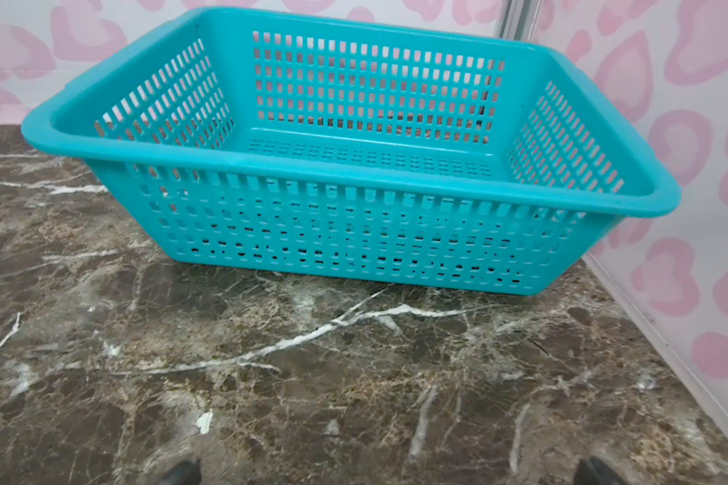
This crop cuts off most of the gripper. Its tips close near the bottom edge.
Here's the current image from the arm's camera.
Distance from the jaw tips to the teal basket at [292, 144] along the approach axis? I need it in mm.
355
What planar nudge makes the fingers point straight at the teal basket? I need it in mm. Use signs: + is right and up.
-95, 9
